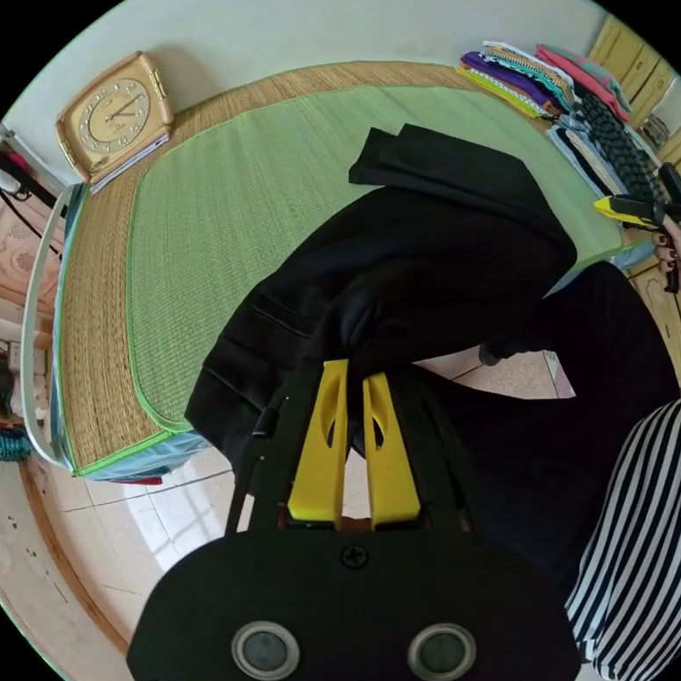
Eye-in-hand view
- Less than 100 cm between the lens and the spot at pixel [493, 378]? (yes/no)
- Yes.
- Please tell me the depth of the spot at pixel [220, 261] as seen from the camera.
- Roughly 35.3 cm.
- I want to know how far the spot at pixel [163, 353] is from the spot at pixel [220, 261].
- Roughly 16.4 cm.
- What's the range from the camera to the spot at pixel [532, 474]?
- Roughly 17.4 cm.
